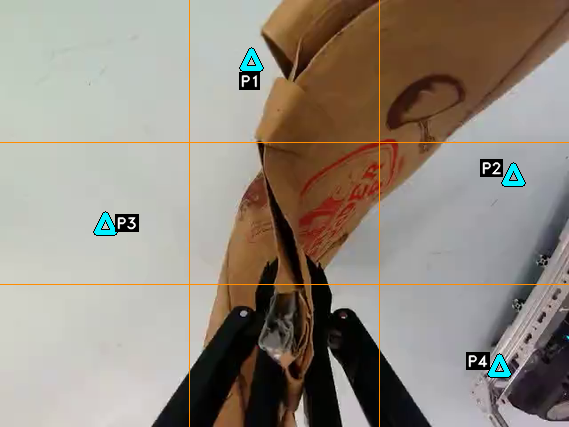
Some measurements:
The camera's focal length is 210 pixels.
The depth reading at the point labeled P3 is 43.6 centimetres.
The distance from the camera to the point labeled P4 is 41.2 centimetres.
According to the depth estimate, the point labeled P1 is 31.9 centimetres from the camera.
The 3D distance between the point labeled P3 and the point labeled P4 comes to 85.5 centimetres.
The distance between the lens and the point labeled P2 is 34.6 centimetres.
